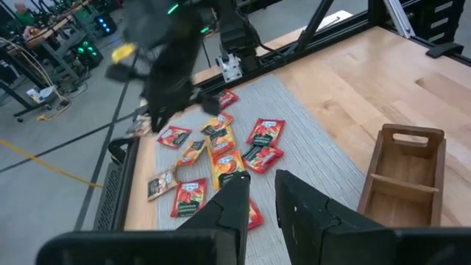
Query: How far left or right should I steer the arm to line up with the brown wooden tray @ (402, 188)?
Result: 19.6 centimetres right
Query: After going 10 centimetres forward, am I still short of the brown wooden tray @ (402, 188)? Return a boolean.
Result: true
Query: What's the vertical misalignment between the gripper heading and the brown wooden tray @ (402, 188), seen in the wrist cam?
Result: 10.8 centimetres down
